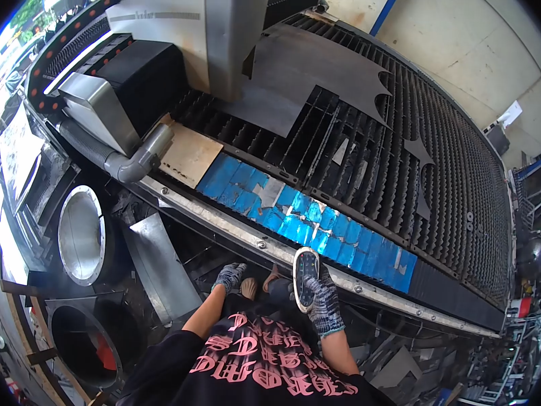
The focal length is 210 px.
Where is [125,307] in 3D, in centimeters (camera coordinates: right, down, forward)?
(-115.9, 82.2, 119.6)

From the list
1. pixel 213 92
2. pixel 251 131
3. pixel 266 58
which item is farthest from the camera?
pixel 266 58

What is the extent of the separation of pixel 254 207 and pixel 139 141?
548mm

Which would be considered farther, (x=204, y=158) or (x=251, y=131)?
(x=251, y=131)

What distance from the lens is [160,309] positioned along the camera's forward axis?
1114 mm

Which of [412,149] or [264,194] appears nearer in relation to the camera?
[264,194]

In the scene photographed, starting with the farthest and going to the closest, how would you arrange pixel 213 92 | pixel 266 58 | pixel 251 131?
pixel 266 58 > pixel 251 131 > pixel 213 92

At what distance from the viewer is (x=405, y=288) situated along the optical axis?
2.669 feet

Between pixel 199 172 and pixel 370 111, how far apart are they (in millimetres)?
1068

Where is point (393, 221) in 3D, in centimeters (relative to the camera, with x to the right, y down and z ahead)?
(67.5, 9.8, 99.2)

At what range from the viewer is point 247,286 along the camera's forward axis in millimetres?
1326

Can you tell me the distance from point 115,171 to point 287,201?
2.366ft

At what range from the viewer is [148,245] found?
137.4cm

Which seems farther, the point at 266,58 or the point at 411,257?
the point at 266,58

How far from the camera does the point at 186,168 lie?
794 mm

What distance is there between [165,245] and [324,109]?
1.419 meters

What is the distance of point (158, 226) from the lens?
56.17 inches

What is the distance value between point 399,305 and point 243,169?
3.214ft

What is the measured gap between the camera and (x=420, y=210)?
3.164 ft

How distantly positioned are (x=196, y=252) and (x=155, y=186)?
747 mm

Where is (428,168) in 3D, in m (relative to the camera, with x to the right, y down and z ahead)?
(1.095, -0.242, 1.116)

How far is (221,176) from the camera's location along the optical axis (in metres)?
0.850

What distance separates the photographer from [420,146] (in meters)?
1.158
